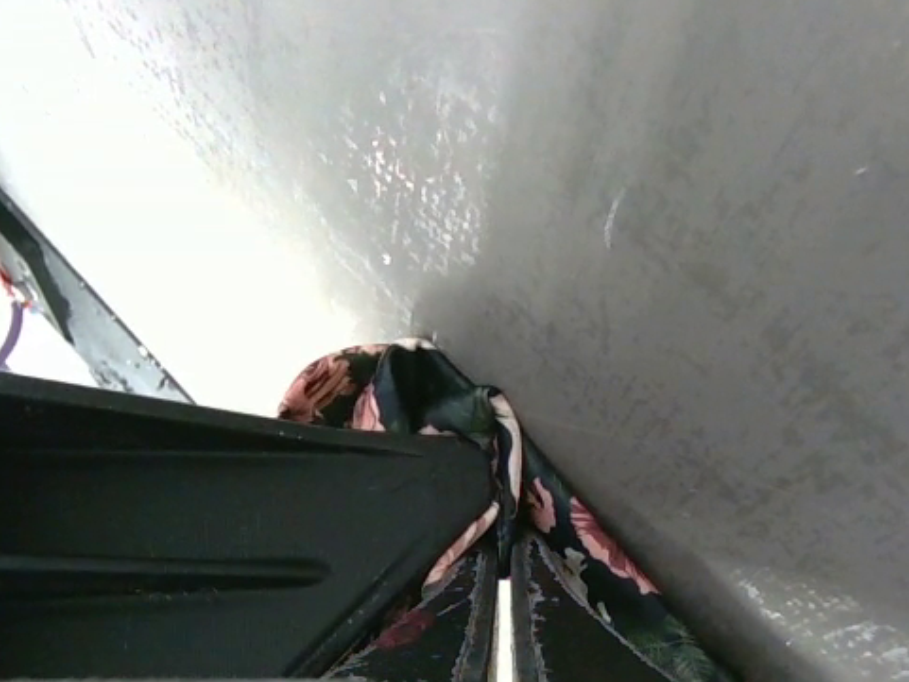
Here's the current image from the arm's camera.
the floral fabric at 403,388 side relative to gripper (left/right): left
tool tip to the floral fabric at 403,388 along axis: 11 millimetres
